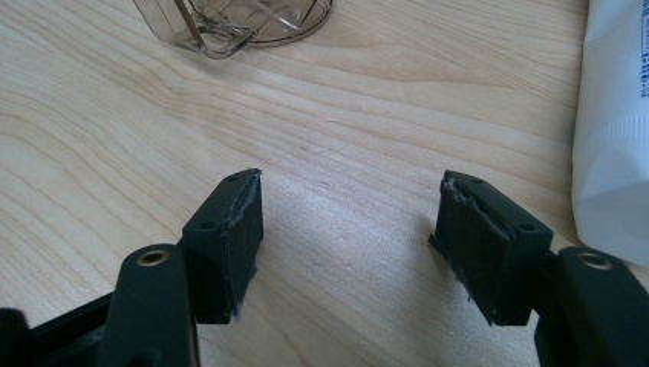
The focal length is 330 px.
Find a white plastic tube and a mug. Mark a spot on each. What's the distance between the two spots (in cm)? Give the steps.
White plastic tube: pixel (611, 133), depth ≈ 9.2 cm
Mug: pixel (210, 26), depth ≈ 14.4 cm
Offset in the image plane ≈ 14.0 cm
Depth offset = 14.4 − 9.2 = 5.2 cm
Straight-line distance = √(offset in the image plane² + depth offset²) = √(14.0² + 5.2²) = 14.9 cm
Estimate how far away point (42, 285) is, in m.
0.100
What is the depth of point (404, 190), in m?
0.116
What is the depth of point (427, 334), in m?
0.094
